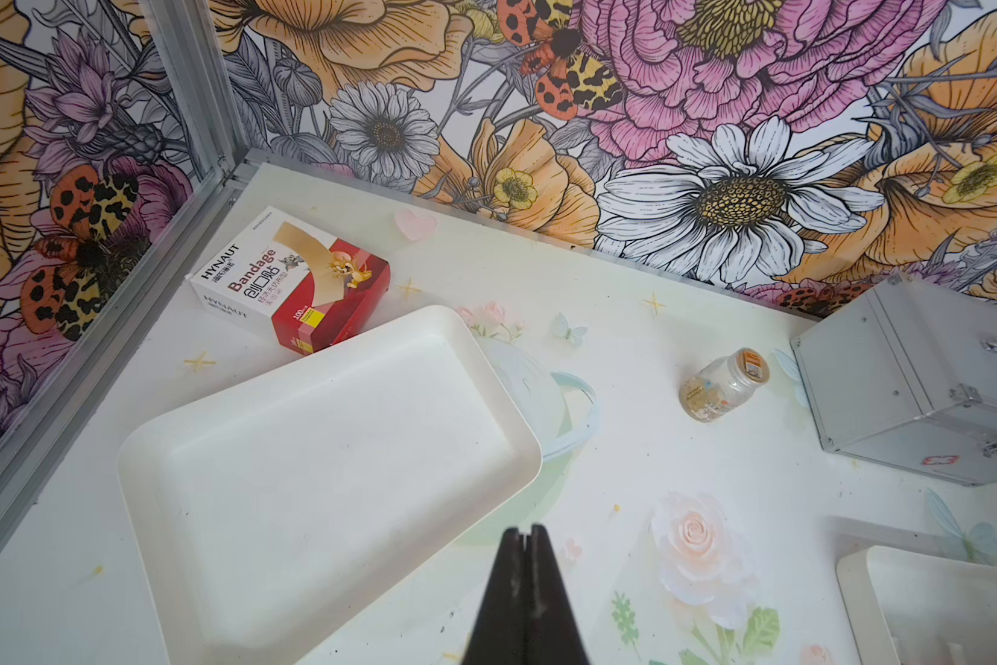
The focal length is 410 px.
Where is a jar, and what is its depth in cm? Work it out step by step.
Position in the image: (720, 386)
Opposite edges: (685, 410), (763, 358)
Size in the image = sqrt((763 - 685)^2 + (410 - 358)^2) = 94 px
Real size: about 10.2 cm
Depth = focal length * real size / size in the image = 410 * 10.2 / 94 = 44.5 cm
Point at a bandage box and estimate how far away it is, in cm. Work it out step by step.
Position in the image: (287, 279)
Opposite edges: (266, 330), (317, 228)
Size in the image = sqrt((317 - 266)^2 + (330 - 228)^2) = 114 px
Real size: about 10.8 cm
Depth = focal length * real size / size in the image = 410 * 10.8 / 114 = 38.8 cm
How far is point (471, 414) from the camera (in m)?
0.41
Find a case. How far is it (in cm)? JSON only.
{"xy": [938, 378], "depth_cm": 41.5}
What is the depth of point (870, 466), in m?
0.53
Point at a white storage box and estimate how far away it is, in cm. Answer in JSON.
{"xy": [312, 447], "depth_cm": 34.7}
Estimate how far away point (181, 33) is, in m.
0.40
